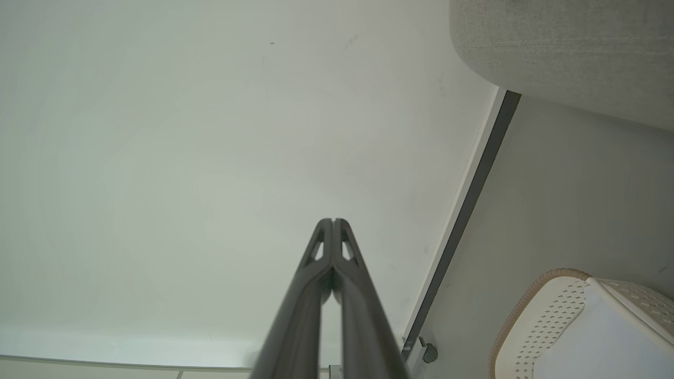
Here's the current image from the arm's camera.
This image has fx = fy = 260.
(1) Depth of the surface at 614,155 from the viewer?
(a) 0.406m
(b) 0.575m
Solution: (a)
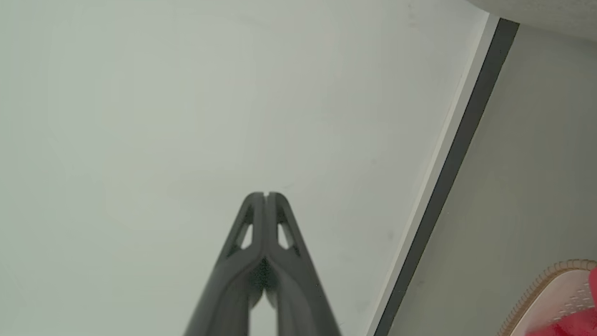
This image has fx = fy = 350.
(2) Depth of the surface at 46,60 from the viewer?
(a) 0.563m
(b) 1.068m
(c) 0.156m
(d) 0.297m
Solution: (a)
